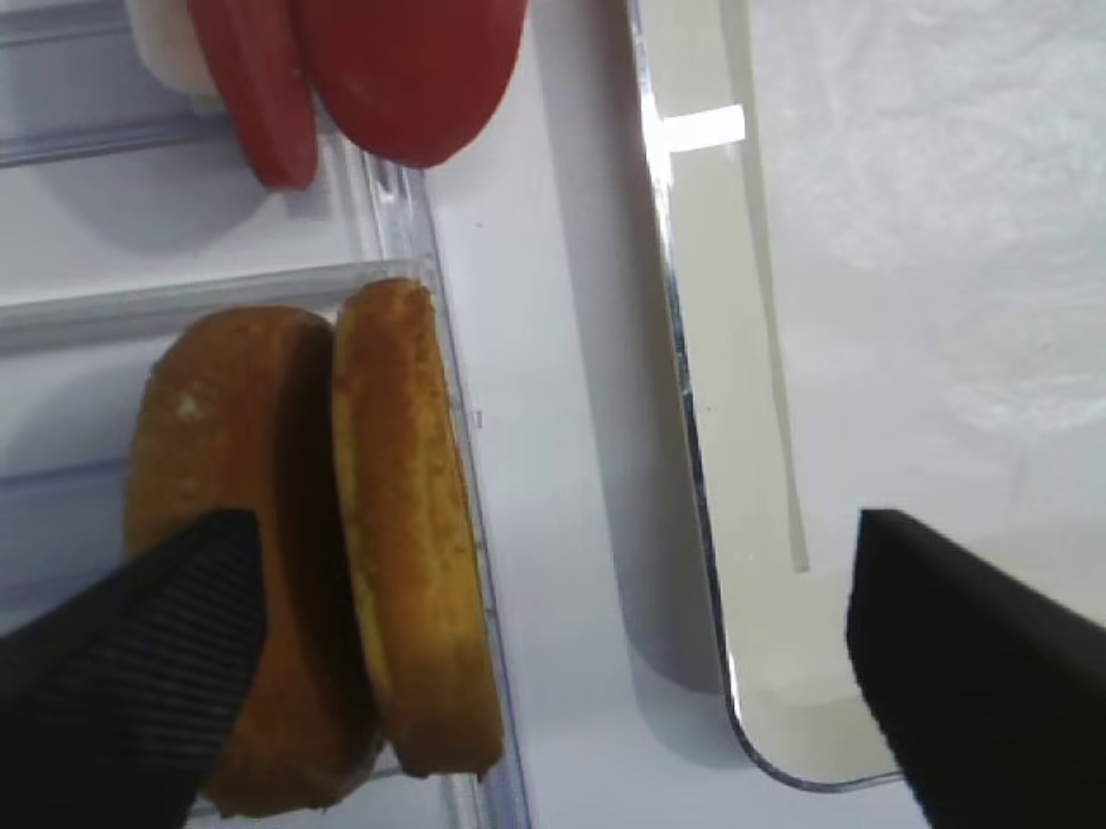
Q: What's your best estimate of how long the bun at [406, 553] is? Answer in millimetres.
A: ~80 millimetres
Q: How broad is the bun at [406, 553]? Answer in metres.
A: ~0.019 metres
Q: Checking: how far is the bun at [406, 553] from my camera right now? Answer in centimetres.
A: ~11.9 centimetres
